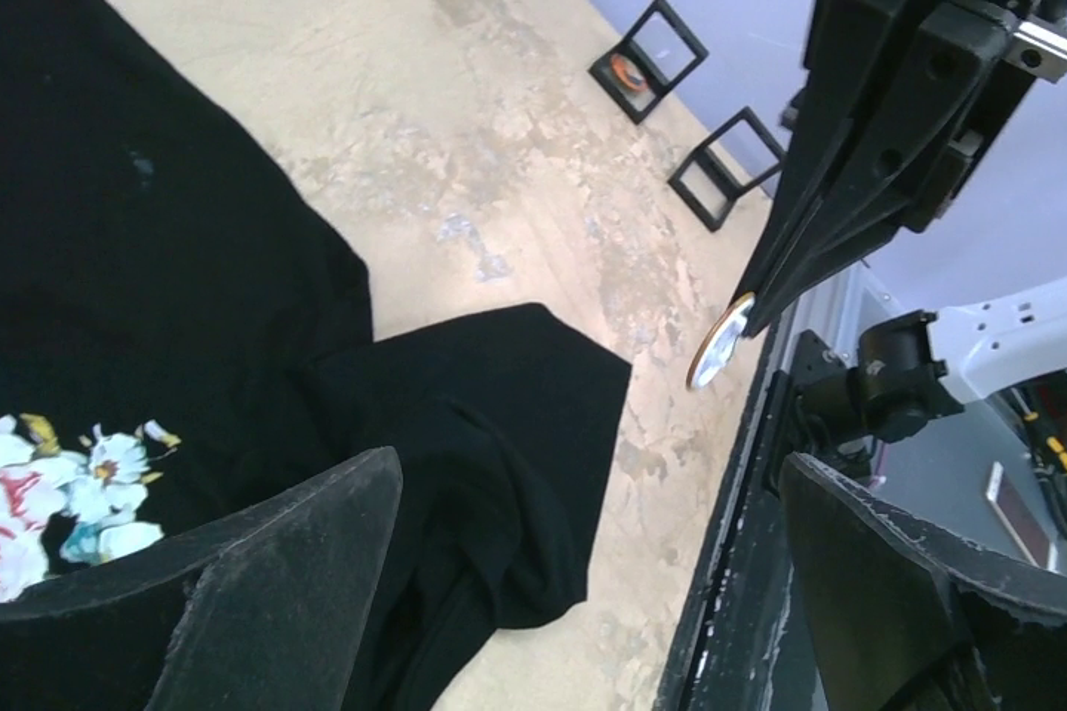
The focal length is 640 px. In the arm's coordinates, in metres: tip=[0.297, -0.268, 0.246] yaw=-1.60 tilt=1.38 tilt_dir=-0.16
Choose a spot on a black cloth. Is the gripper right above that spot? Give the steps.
Black cloth: pixel (190, 376)
Spot straight below the gripper: (334, 591)
Error right in the image ≈ -0.089 m
Error up in the image ≈ 0.089 m
Image right, in the arm's axes = (cos(yaw), sin(yaw)) = (cos(-1.60), sin(-1.60)) = (-0.029, -1.000)
Image up, in the arm's axes = (-sin(yaw), cos(yaw)) = (1.000, -0.029)
Move = error right * image right + error up * image up = -0.089 * (-0.029, -1.000) + 0.089 * (1.000, -0.029) = (0.092, 0.086) m
Goal = tip + move = (0.297, -0.268) + (0.092, 0.086) = (0.389, -0.182) m
Length of the move = sqrt(0.092^2 + 0.086^2) = 0.126 m
Lined up (within 0.02 m)? 0.126 >= 0.02, so no
